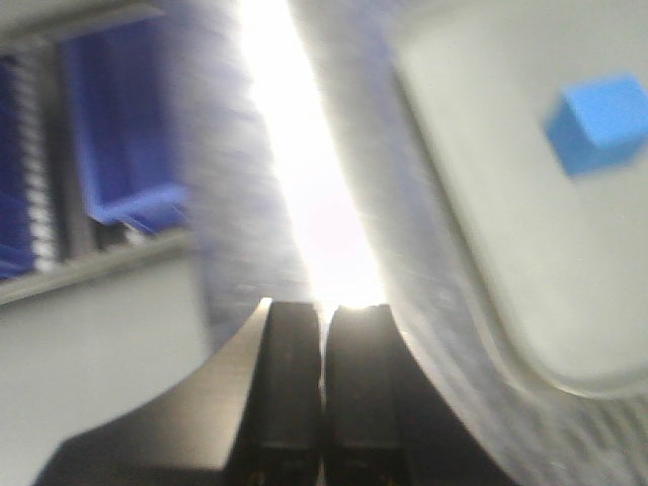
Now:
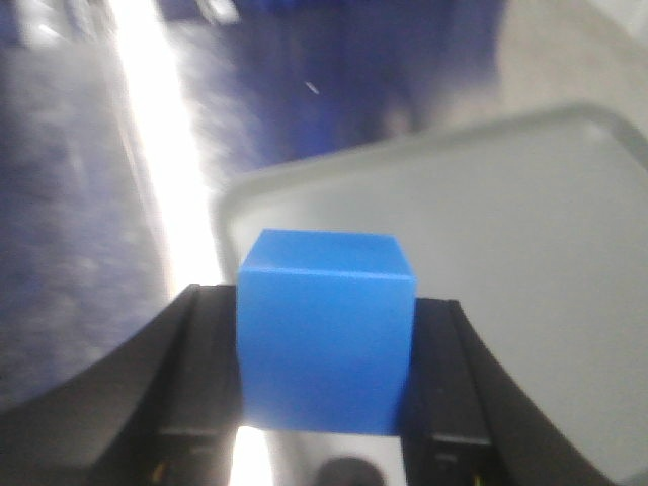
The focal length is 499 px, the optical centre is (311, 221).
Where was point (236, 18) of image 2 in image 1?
out of view
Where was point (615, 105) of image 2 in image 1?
out of view
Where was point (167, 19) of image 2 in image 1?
out of view
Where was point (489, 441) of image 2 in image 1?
on the gripper
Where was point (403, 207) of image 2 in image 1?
[639, 42]
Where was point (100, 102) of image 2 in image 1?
out of view
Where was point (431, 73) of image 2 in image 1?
out of view
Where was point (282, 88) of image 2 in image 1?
out of view
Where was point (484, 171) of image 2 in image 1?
out of view
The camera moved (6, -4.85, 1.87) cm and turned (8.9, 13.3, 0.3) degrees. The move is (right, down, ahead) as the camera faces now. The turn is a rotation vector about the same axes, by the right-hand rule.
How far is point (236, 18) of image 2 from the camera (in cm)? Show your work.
Same point in image 1: out of view, so can't triangulate
Depth by eye ~ 45.6 cm
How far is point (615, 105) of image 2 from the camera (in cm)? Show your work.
Same point in image 1: out of view, so can't triangulate
Depth by eye ~ 42.2 cm
